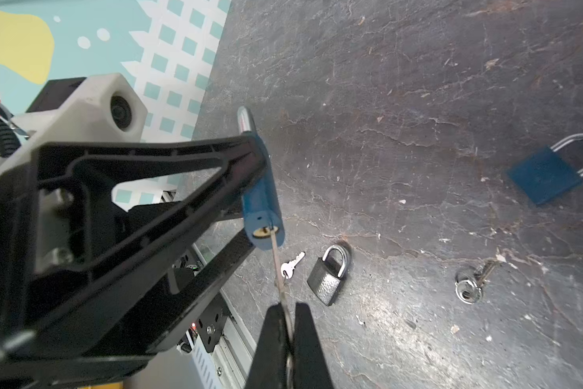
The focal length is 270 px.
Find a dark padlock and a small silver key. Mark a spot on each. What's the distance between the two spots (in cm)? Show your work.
Dark padlock: pixel (327, 276), depth ≈ 25.1 cm
Small silver key: pixel (291, 266), depth ≈ 30.0 cm
Gap in the image plane ≈ 3.4 cm
Depth gap = 30.0 − 25.1 = 4.9 cm
Total distance = √(gap in the image plane² + depth gap²) = √(3.4² + 4.9²) = 6.0 cm
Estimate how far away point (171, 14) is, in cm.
58.4
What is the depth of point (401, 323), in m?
0.206
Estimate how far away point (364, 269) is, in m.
0.237
